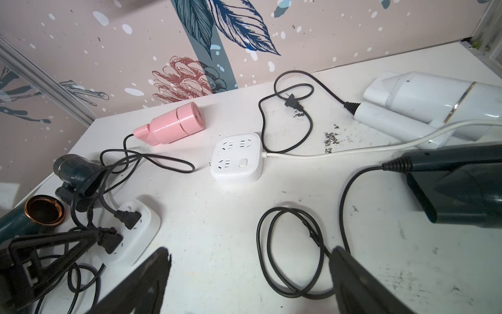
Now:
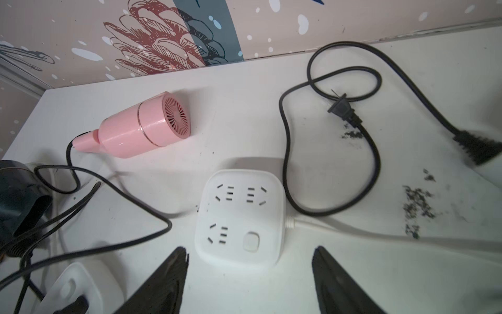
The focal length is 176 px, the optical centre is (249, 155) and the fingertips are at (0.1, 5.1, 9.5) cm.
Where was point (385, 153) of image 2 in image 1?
[315, 120]
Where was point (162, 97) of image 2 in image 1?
[190, 103]
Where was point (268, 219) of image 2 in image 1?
[252, 152]
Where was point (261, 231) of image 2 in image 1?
[248, 157]
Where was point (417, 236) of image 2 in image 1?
[330, 152]
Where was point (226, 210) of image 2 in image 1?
[228, 152]
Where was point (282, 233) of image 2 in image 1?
[260, 158]
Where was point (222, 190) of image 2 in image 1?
[226, 144]
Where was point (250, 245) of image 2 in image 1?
[242, 164]
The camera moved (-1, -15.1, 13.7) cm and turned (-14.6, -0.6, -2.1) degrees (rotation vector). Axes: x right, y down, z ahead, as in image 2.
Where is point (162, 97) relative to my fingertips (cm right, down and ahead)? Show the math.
Same point in image 1: (190, 103)
Lens distortion: small
With the camera's turn undone = (190, 103) rotated by (14.6, 0.6, 2.1) degrees = (188, 47)
Shift in y = 47 - 97 = -50 px
Pixels from centre = 47 - 155 = -108 px
Depth = (focal length * move down - pixels from centre * move ahead) / shift = (176 * (-15.1) - (-108) * 13.7) / (-50) = (-2657.6 - (-1479.6)) / (-50) = -1178 / (-50) = 23.6 cm
Right of the camera ~ -11.7 cm
Down from the camera ~ -7.2 cm
From the fingertips = (right, down, depth) - fingertips = (-11.7, -7.2, 23.6) - (0.1, 5.1, 9.5) = (-11.8, -12.3, 14.1) cm
Would closing now pinch that exact spot? no
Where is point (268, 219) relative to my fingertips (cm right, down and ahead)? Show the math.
Same point in image 1: (252, 152)
Lens distortion: small
With the camera's turn undone = (252, 152) rotated by (14.6, 0.6, 2.1) degrees = (255, 106)
Shift in y = 106 - 219 = -113 px
Pixels from centre = 106 - 155 = -49 px
Depth = (focal length * move down - pixels from centre * move ahead) / shift = (176 * (-15.1) - (-49) * 13.7) / (-113) = (-2657.6 - (-671.3)) / (-113) = -1986.3 / (-113) = 17.6 cm
Right of the camera ~ 1.8 cm
Down from the camera ~ 6.0 cm
From the fingertips = (right, down, depth) - fingertips = (1.8, 6.0, 17.6) - (0.1, 5.1, 9.5) = (1.7, 0.9, 8.1) cm
Would closing now pinch that exact spot? no
